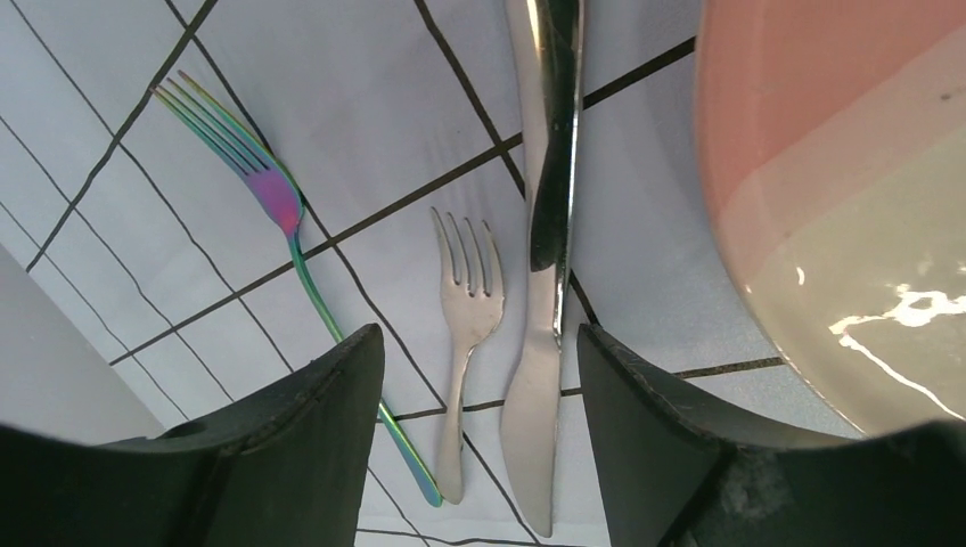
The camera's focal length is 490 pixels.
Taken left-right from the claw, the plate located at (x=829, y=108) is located 7cm to the right.
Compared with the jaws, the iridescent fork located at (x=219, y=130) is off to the left.
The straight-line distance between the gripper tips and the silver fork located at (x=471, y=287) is 2cm.
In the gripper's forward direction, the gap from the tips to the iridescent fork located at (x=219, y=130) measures 6cm.
